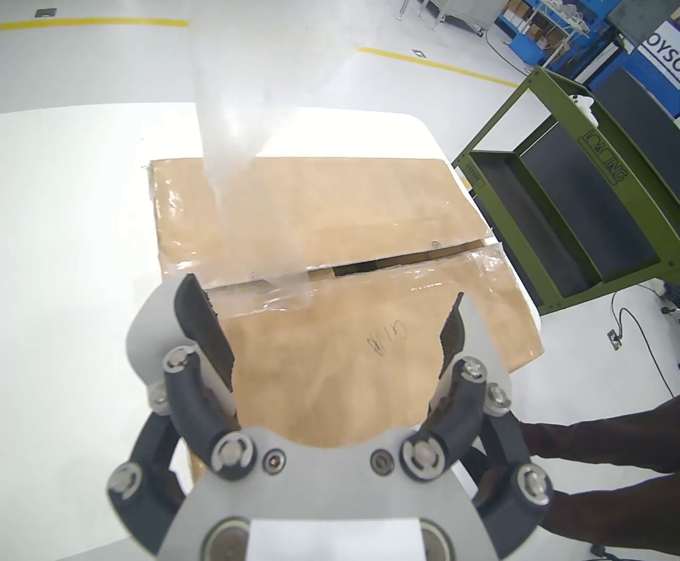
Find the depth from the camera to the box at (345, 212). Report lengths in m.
~0.234 metres

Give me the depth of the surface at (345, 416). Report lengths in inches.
~6.4 inches

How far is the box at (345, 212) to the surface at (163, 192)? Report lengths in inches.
~5.8 inches

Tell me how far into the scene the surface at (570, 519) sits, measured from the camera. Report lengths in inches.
~24.2 inches

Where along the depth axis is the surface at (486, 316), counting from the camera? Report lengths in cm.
~22.9 centimetres

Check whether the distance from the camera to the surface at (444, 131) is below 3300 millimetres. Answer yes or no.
Yes

